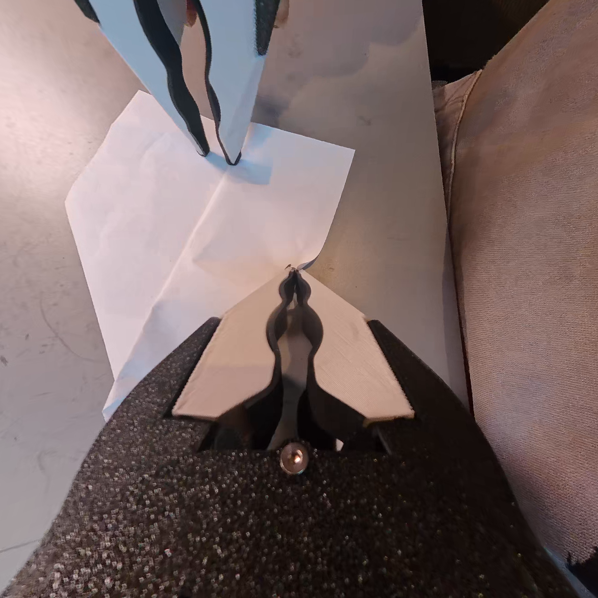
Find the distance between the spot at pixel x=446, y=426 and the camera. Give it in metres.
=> 0.062
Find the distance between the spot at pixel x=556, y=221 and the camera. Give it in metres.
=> 0.110
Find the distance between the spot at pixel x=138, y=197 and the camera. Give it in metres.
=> 0.155
